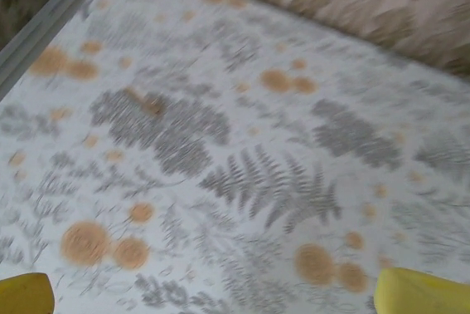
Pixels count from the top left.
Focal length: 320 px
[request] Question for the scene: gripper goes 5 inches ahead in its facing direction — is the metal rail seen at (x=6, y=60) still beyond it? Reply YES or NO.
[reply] YES
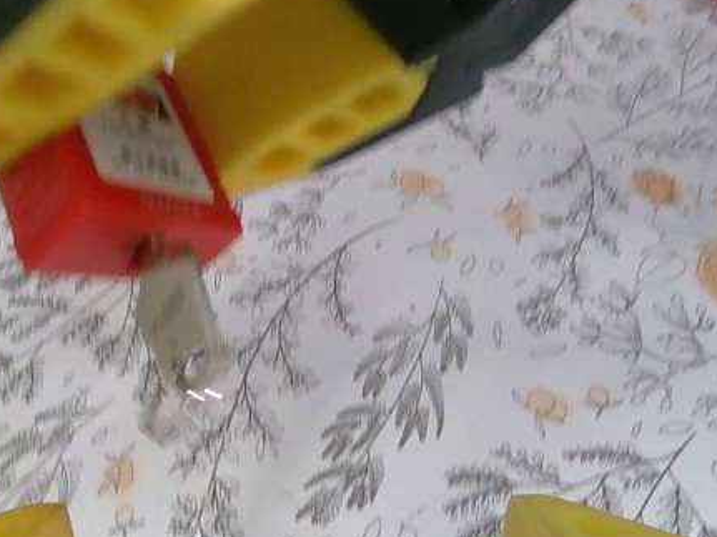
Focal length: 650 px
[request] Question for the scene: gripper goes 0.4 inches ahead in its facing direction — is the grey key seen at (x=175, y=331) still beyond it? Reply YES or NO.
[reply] YES
